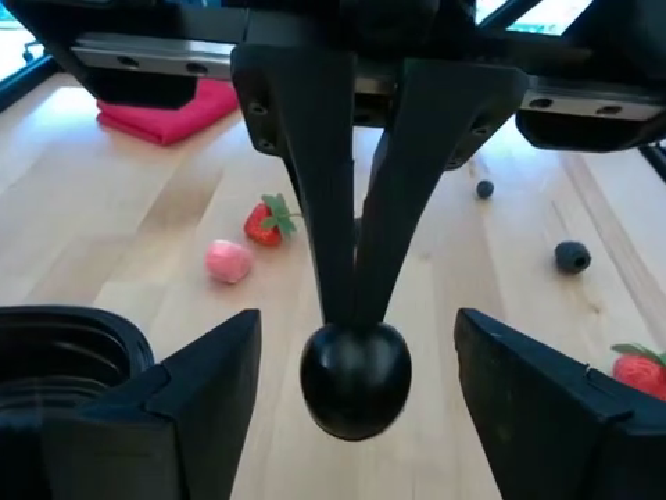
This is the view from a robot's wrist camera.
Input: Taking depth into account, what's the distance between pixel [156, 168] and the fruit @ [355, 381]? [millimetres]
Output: 397 millimetres
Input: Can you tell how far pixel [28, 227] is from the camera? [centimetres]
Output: 36.7 centimetres
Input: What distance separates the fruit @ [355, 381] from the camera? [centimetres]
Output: 9.8 centimetres
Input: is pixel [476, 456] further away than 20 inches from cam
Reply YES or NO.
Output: NO
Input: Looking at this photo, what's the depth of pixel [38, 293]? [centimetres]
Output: 31.2 centimetres
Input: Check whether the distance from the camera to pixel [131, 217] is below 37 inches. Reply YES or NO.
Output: YES
